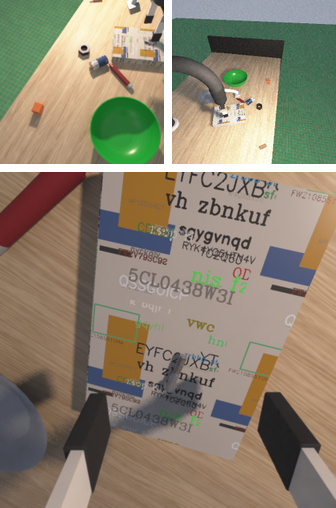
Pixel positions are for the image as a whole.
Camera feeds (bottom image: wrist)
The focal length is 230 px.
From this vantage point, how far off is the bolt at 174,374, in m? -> 0.164
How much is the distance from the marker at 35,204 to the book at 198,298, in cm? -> 12.9
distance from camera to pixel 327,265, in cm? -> 15.9
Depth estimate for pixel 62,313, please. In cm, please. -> 20.4
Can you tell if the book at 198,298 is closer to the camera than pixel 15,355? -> yes
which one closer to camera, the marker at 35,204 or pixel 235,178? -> pixel 235,178
